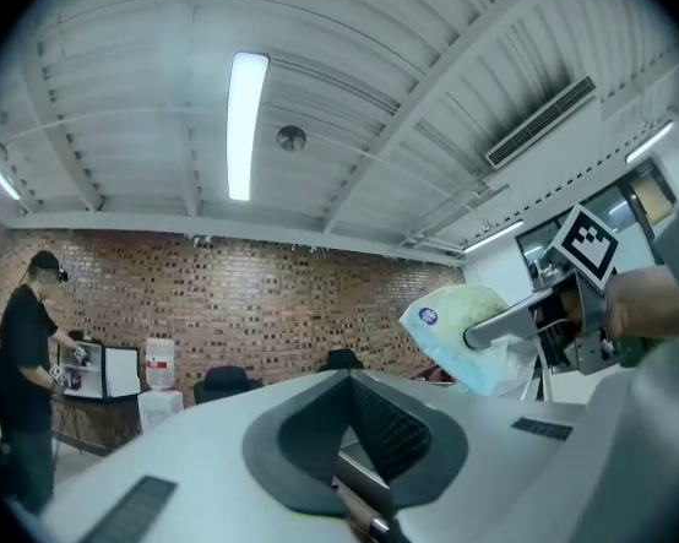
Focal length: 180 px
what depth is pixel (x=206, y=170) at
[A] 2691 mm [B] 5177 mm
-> A
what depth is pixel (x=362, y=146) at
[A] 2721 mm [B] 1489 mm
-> A
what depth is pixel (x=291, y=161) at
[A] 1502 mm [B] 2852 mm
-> B
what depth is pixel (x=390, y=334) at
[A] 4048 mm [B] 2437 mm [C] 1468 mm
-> A
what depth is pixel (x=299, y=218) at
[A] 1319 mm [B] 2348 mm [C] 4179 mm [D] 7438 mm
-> C
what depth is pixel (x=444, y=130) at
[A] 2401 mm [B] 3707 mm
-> A
